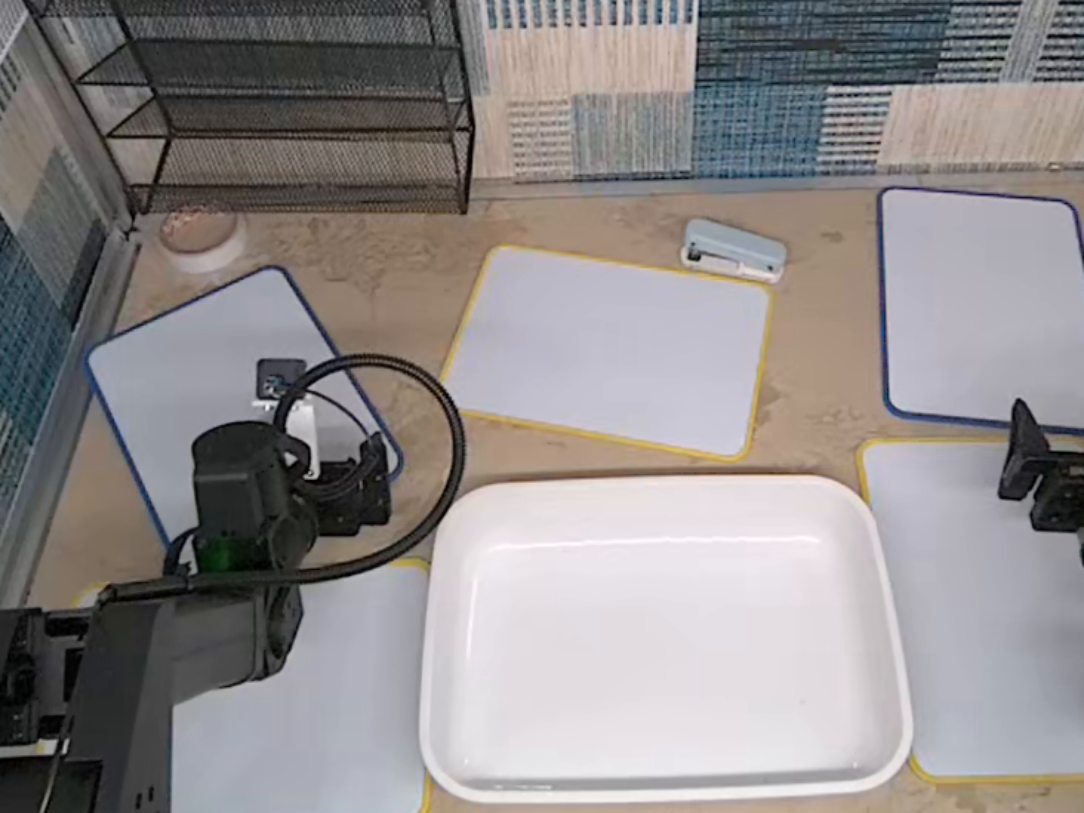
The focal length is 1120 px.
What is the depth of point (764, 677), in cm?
88.0
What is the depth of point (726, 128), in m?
1.221
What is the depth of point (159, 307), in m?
1.143
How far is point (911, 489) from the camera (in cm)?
98.9
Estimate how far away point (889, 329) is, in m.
1.109
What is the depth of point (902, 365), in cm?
107.5
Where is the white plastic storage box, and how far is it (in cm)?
(673, 640), 89.9 cm
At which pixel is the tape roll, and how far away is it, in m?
(193, 230), 1.199 m
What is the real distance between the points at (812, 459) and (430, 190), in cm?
44.0
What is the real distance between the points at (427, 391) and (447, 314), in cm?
34.9
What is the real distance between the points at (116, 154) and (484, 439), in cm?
53.5
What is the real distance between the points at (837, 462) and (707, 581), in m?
0.175
